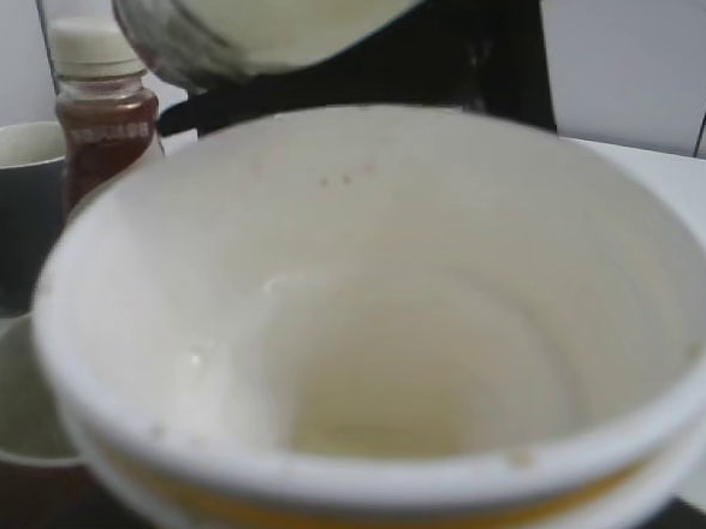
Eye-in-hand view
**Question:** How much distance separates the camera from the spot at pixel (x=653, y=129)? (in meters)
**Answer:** 0.558 m

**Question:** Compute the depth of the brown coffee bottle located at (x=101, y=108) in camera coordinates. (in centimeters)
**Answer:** 21.5 cm

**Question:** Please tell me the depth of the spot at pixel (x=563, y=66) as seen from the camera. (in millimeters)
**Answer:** 580 mm

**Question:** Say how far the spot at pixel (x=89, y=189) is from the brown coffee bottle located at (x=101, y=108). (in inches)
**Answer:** 1.2 in

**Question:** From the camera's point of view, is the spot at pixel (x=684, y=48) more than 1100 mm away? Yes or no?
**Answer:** no

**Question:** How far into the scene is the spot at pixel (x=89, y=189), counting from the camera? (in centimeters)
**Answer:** 22.7 cm

